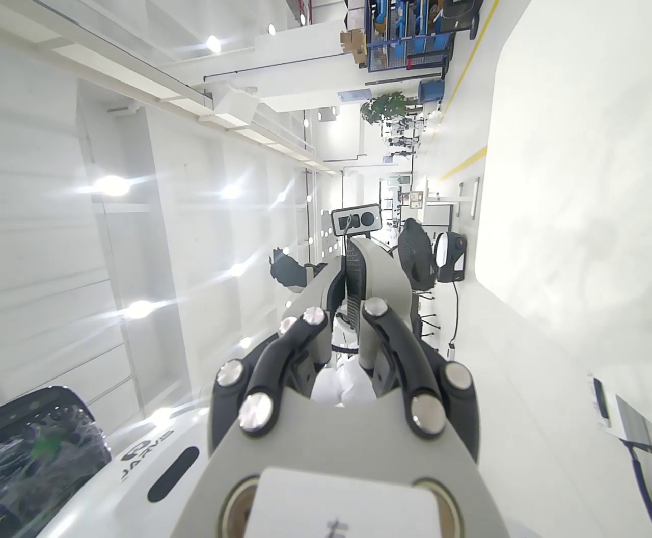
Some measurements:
[request] So how far away from us is the spot at (138, 516) in this picture?
A: 0.9 feet
B: 0.5 feet
[reply] A
[request] Is it the spot at (553, 443) or the spot at (116, 414) that's closer to the camera?
A: the spot at (116, 414)
B: the spot at (553, 443)
[reply] B
[request] Give an estimate of the distance between the spot at (116, 414) and the spot at (391, 153).
A: 27.4 feet
B: 13.7 feet
[reply] A
[request] how far apart the spot at (462, 135) and the spot at (553, 443)
A: 41.4 feet
B: 21.5 feet
C: 79.7 feet
D: 11.2 feet
[reply] D
[request] What's the distance between the spot at (403, 66) and the spot at (198, 393)?
A: 24.8 feet
B: 67.0 feet
C: 15.0 feet
D: 40.7 feet
[reply] A
